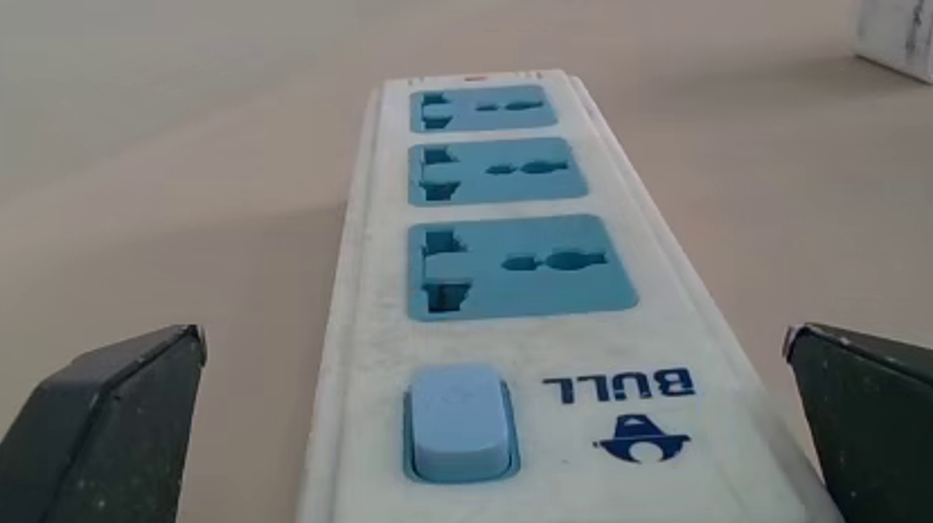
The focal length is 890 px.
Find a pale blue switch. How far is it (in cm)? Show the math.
Pixel: (460, 436)
Edges: (407, 427), (510, 420)
Size in pixels = √((510 − 407)² + (427 − 420)²) = 103 px
Real size ≈ 1.1 cm
Distance = focal length × real size ÷ size in pixels = 890 × 1.1 ÷ 103 = 9.5 cm
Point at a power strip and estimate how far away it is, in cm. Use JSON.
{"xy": [560, 492], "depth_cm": 9.1}
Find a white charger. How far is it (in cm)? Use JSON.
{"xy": [920, 7], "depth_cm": 29.7}
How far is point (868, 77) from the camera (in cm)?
33.3
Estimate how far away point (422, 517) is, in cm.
9.0
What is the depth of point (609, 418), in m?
0.102
